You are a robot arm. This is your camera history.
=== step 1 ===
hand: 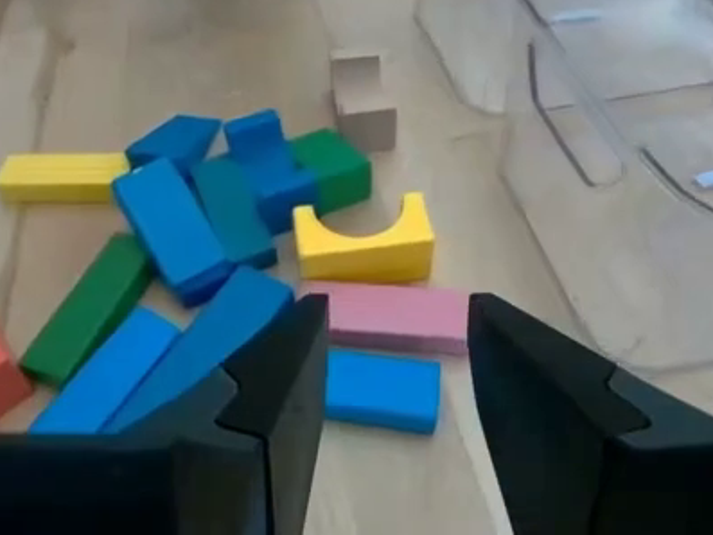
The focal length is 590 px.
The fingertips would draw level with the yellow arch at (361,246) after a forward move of 13.8 cm.
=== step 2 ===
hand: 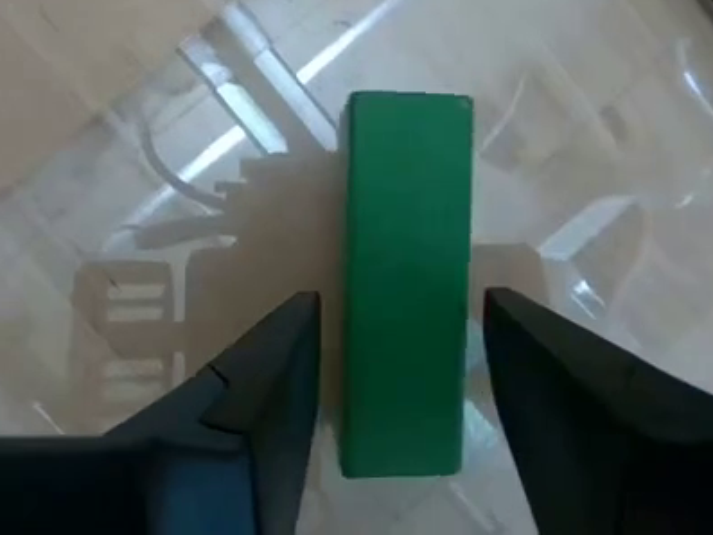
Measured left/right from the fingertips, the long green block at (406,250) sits 0.1 cm to the right.
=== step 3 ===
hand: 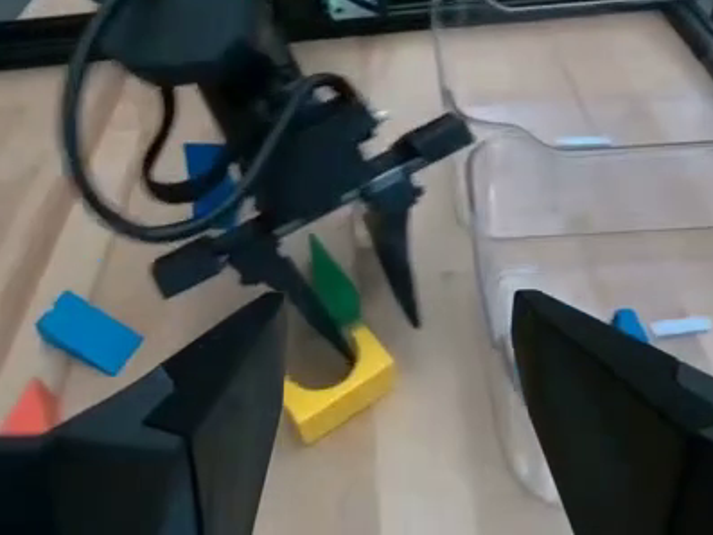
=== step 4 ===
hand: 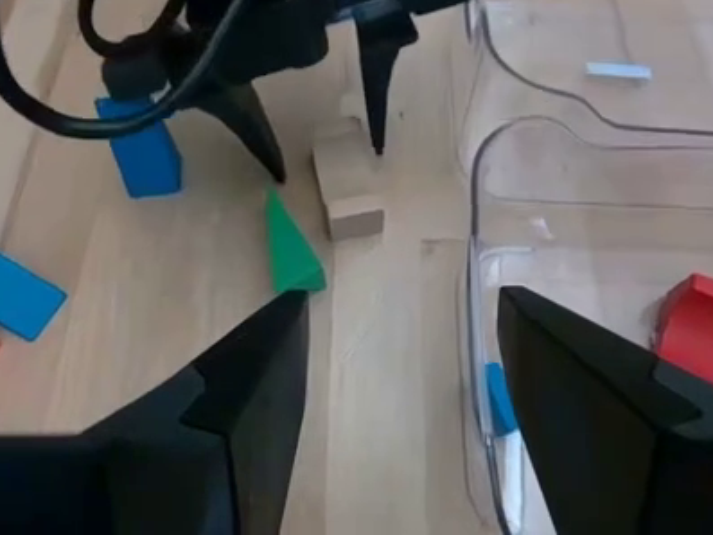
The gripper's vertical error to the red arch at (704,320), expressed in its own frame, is 9.0 cm down.
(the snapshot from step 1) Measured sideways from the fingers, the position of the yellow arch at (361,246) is 0.4 cm to the left.
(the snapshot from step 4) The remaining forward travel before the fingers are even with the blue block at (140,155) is 21.3 cm.
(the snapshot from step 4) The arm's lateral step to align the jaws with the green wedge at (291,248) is 3.8 cm to the left.
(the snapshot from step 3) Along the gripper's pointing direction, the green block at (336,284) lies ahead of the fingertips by 21.7 cm.
